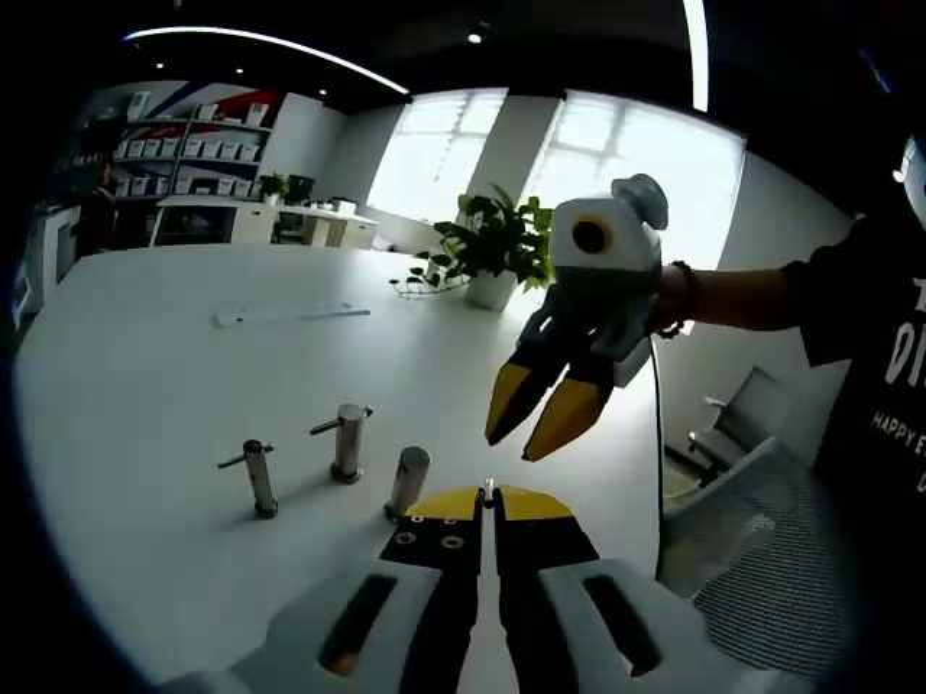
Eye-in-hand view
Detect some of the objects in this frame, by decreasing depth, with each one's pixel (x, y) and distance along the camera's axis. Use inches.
1. green potted plant: [272, 187]; 87.2 in
2. green potted plant: [499, 245]; 31.1 in
3. metal cylinder: [350, 417]; 7.6 in
4. metal cylinder: [414, 463]; 6.9 in
5. metal cylinder: [253, 451]; 5.1 in

